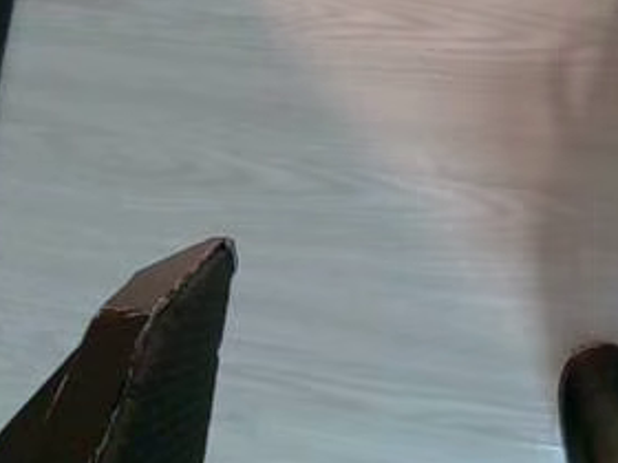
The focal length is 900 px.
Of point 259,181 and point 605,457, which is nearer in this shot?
point 605,457

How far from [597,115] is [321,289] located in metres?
0.244

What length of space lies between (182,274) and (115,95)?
2.133 ft

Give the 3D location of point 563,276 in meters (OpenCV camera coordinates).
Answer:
(0.186, 0.033, 0.637)

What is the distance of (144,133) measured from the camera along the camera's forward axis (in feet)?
2.360

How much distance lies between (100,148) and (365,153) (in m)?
0.218

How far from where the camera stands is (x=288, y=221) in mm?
690

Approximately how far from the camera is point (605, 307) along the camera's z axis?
63.0 centimetres

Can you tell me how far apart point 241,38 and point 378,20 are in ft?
0.362

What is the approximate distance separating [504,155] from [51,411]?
59.3 centimetres

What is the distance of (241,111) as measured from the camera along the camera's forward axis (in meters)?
0.698

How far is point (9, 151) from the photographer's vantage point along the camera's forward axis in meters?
0.749

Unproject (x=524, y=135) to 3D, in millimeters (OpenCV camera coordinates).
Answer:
(159, -71, 641)

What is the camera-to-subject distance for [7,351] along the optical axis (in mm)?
751

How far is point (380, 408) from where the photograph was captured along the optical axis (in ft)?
2.211

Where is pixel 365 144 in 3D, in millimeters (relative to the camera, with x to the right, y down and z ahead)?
(44, -67, 673)

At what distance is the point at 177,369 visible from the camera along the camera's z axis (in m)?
0.094

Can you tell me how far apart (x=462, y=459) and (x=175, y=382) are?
0.600m

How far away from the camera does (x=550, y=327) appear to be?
0.641 m

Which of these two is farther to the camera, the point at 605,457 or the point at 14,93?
the point at 14,93

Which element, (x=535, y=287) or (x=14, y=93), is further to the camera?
(x=14, y=93)
